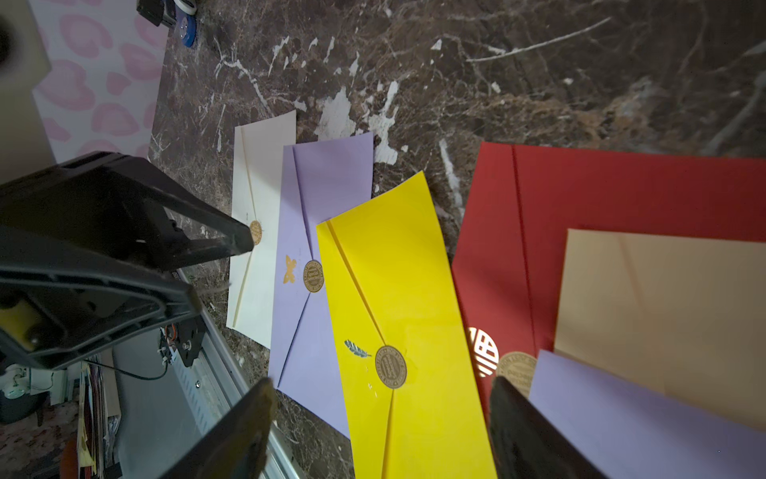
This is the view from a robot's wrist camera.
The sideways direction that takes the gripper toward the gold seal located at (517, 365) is right.
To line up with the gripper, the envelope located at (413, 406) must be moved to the left in this image.
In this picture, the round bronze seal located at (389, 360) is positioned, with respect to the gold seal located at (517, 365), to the left.
